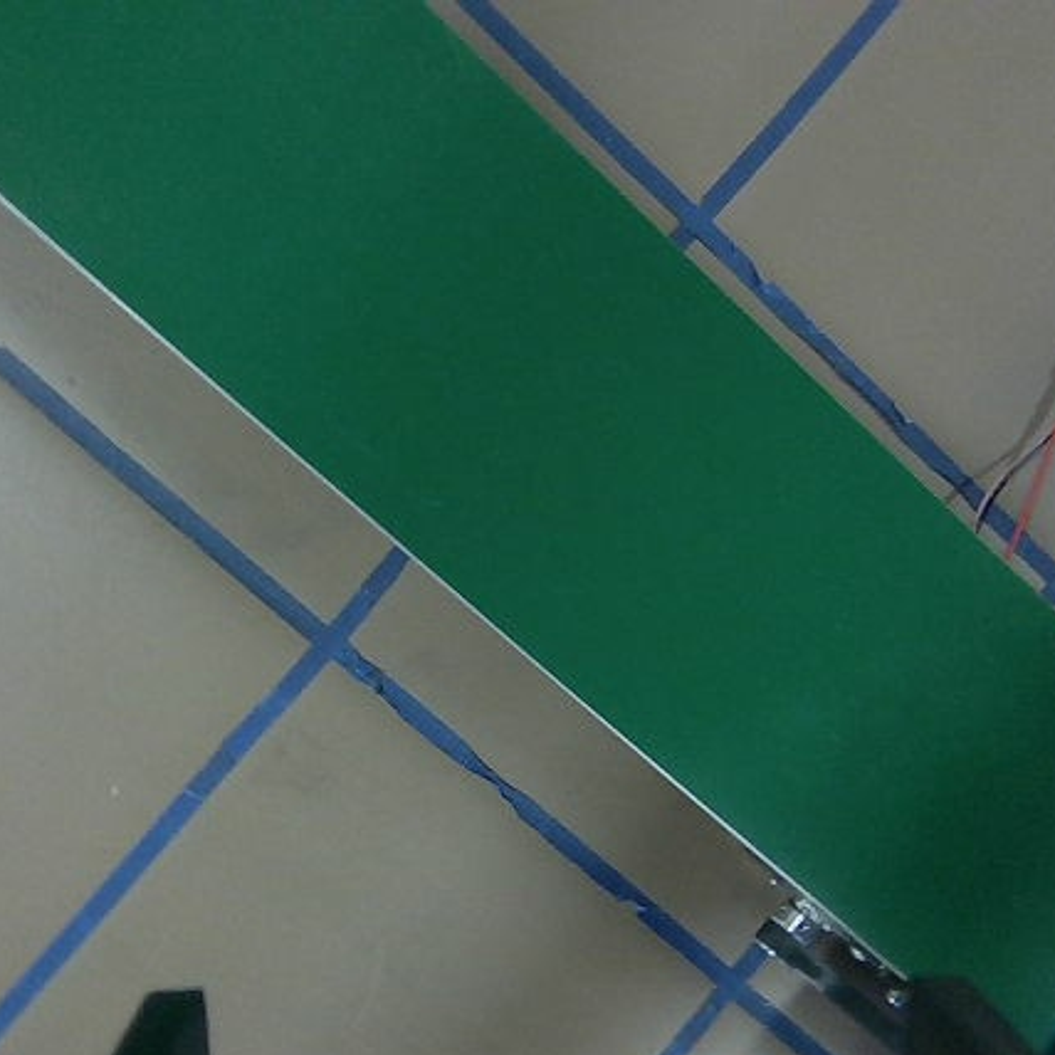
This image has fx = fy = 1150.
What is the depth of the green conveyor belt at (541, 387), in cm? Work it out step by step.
Actual size ~ 14.3 cm
Edges: (406, 543), (666, 245)
Apparent size = sqrt((666 - 406)**2 + (543 - 245)**2) = 395 px
Depth = focal length * actual size / apparent size = 1150 * 14.3 / 395 = 41.6 cm
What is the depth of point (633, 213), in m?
0.41
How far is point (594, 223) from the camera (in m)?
0.41
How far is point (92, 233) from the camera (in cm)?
39.1
